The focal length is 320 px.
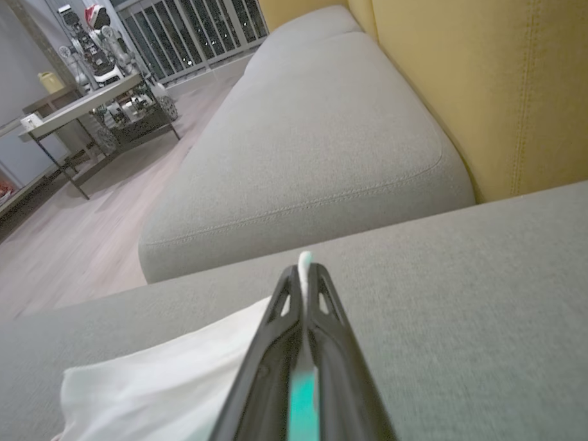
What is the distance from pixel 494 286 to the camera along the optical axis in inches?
8.35

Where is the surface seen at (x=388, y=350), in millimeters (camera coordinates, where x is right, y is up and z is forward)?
(61, -84, 203)

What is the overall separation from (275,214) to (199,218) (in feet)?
0.432

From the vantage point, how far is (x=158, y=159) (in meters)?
1.915

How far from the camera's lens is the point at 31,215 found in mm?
2066

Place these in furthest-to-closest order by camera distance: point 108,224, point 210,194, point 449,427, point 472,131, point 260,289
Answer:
point 108,224
point 210,194
point 472,131
point 260,289
point 449,427

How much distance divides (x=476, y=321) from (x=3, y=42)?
3.497 m

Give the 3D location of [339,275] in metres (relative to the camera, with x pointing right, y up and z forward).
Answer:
(0.040, -0.047, 0.272)

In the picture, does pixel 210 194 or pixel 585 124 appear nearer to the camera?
pixel 585 124

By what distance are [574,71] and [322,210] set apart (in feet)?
0.978

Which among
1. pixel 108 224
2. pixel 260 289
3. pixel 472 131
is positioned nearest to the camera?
pixel 260 289

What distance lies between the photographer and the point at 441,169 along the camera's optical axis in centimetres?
41.9

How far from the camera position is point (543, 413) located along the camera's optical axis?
0.150 meters

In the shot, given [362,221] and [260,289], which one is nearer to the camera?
[260,289]

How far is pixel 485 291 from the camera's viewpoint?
0.212m

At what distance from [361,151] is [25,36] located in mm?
3387

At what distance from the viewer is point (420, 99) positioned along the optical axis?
62.1 centimetres

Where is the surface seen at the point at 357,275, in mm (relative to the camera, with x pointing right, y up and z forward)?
(54, -46, 265)

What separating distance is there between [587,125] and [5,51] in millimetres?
3462

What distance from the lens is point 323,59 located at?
0.930m

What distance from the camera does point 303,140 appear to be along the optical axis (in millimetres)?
547

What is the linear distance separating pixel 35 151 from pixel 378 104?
243.5 centimetres

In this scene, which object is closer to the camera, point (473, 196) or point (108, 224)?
point (473, 196)
